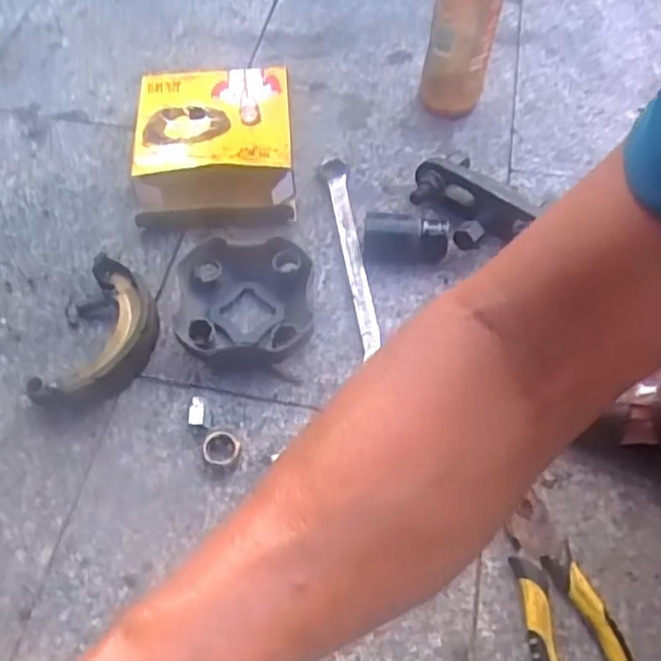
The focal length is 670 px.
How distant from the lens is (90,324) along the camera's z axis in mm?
583

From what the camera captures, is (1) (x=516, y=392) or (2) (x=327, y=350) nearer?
(1) (x=516, y=392)

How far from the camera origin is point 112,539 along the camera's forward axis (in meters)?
0.486

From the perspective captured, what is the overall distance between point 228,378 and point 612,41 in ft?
1.957

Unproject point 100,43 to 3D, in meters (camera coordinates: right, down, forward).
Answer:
(-0.263, -0.327, 0.765)

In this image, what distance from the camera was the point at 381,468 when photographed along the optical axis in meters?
0.226

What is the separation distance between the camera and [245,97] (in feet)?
2.293

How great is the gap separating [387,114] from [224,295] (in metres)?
0.280

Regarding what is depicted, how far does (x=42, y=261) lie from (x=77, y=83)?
0.800ft

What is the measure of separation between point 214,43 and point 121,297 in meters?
0.376

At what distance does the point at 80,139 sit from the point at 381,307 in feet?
1.231

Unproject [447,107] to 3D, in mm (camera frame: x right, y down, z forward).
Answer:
(123, -233, 709)

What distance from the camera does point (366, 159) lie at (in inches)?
26.77

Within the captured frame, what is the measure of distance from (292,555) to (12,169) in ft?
2.017

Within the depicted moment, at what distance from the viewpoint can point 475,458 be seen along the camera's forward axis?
0.766 feet

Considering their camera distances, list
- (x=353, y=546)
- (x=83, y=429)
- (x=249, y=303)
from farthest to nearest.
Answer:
(x=249, y=303) > (x=83, y=429) > (x=353, y=546)

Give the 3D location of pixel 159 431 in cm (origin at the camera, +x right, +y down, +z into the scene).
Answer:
(-13.7, 8.1, 53.3)

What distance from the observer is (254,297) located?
1.973ft

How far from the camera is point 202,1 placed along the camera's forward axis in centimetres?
82.9

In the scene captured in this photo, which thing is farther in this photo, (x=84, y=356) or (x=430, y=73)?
(x=430, y=73)

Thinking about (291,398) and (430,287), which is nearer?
(291,398)

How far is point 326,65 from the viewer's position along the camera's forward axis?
748 millimetres

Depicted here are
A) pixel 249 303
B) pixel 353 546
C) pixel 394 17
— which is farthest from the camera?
pixel 394 17
